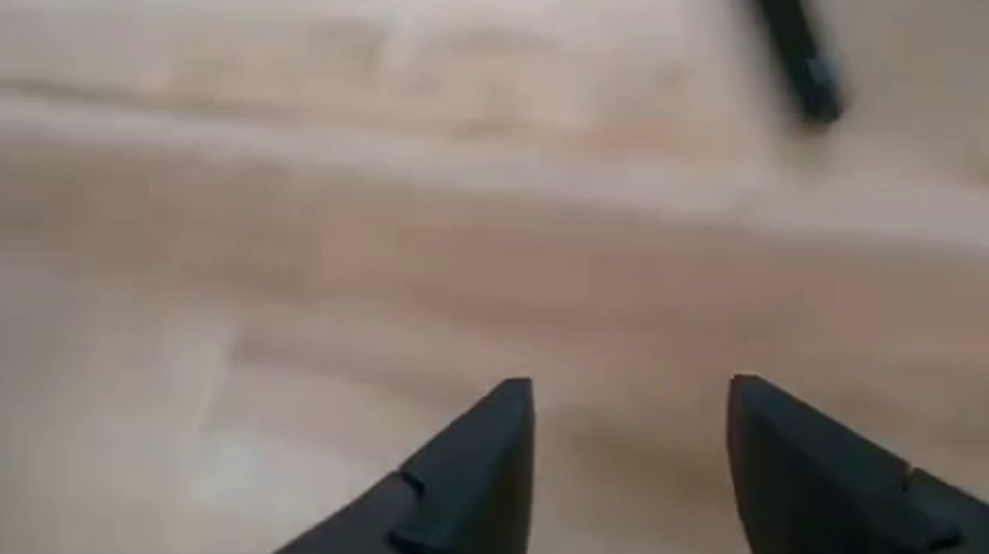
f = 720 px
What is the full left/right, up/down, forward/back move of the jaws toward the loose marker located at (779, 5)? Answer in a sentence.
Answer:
To touch the loose marker located at (779, 5), the robot must shift its gripper 3.5 cm right, 5.8 cm up and 6.9 cm forward.
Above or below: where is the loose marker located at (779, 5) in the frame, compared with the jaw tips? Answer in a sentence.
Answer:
In the frame, the loose marker located at (779, 5) is above the jaw tips.
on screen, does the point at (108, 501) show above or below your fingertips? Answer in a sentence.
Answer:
The point at (108, 501) appears below the fingertips in the picture.
